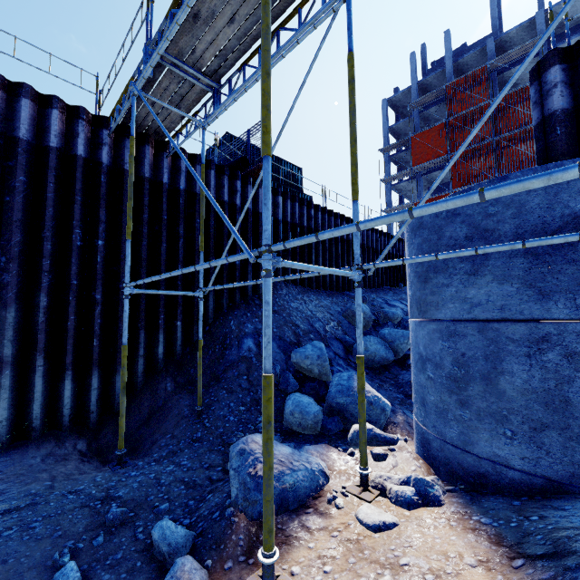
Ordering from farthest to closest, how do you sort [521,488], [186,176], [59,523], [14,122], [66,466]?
[186,176]
[14,122]
[66,466]
[59,523]
[521,488]

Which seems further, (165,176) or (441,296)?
(165,176)

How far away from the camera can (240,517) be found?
3.13 metres

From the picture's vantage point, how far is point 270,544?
2.36 m

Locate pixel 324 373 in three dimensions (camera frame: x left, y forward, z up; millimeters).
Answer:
(-892, 7418, -2144)

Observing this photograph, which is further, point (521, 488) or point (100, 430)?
point (100, 430)

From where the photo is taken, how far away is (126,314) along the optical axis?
17.5ft

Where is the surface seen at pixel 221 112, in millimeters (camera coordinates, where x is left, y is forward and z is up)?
(1470, 6230, 3806)

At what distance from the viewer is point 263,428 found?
2449 mm

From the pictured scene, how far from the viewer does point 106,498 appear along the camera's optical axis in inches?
161

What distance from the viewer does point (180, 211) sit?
28.1 ft

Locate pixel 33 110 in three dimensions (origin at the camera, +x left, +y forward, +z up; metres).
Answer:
(5.65, 6.38, 3.96)

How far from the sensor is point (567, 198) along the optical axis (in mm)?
2816

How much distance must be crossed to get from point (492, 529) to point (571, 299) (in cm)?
217

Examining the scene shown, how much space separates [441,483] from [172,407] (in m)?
5.82

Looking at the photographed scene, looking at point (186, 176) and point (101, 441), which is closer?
point (101, 441)

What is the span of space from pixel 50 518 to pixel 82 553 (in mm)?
994

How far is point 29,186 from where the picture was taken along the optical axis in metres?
6.27

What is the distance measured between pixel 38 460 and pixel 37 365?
185 centimetres

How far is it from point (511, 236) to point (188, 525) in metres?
4.87

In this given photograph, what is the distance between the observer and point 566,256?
9.15ft

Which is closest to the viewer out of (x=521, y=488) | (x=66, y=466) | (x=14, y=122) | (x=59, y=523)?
(x=521, y=488)

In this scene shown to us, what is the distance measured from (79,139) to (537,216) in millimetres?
8949
